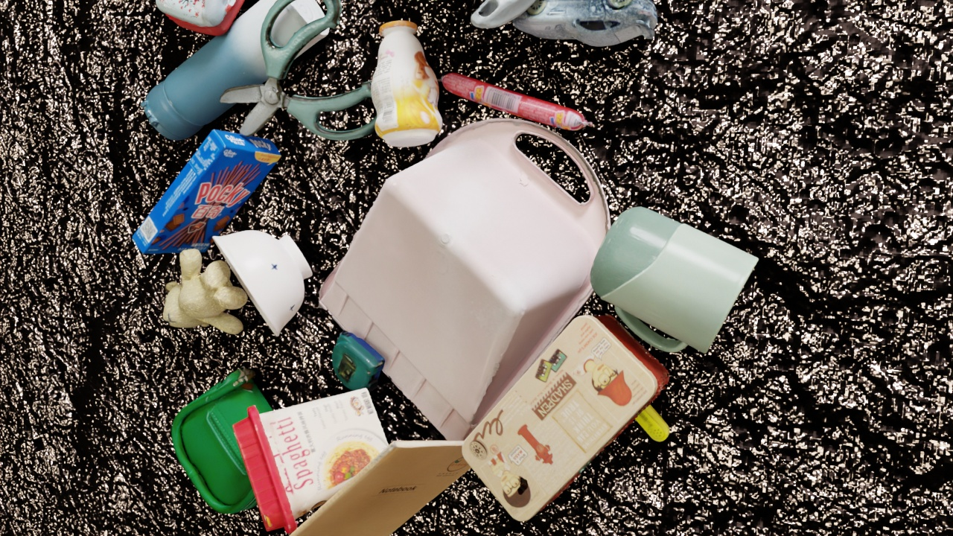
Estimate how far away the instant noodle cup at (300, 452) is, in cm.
64.5
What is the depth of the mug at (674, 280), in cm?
54.6
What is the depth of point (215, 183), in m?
0.707
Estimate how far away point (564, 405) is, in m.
0.535
